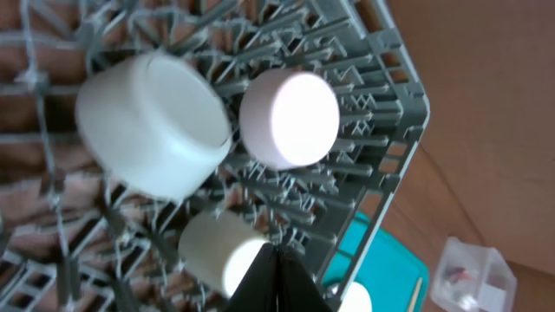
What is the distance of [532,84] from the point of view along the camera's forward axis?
0.387m

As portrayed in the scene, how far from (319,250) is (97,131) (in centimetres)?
32.6

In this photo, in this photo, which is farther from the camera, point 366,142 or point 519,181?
point 519,181

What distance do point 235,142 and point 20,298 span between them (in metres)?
0.233

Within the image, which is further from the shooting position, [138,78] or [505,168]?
[505,168]

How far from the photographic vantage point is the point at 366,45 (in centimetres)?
40.7

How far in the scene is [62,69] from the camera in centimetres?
23.6

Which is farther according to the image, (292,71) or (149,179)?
(292,71)

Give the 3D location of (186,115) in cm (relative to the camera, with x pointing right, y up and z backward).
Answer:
(-6.7, 3.0, -20.7)

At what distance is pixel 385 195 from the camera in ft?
1.322

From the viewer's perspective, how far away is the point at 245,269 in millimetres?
240

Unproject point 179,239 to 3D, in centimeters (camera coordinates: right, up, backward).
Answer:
(-10.4, -8.7, -29.7)

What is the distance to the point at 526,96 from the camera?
16.01 inches

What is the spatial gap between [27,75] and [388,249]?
627mm

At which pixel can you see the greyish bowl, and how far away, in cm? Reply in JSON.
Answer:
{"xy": [152, 126], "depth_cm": 17.9}

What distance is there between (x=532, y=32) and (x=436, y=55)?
0.111 meters

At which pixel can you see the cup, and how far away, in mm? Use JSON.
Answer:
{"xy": [221, 252], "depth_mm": 244}

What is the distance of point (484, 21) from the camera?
0.347 metres

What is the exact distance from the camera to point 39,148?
231 mm
